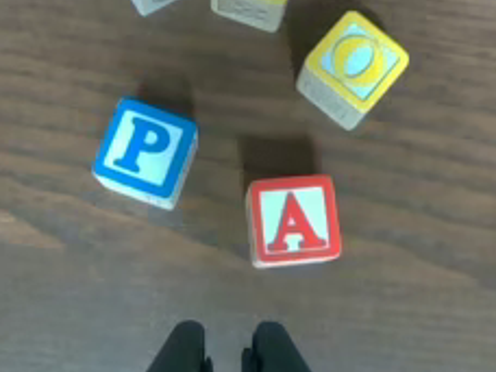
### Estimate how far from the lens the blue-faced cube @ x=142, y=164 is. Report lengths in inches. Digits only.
9.8

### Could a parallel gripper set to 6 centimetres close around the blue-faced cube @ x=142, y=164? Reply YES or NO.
YES

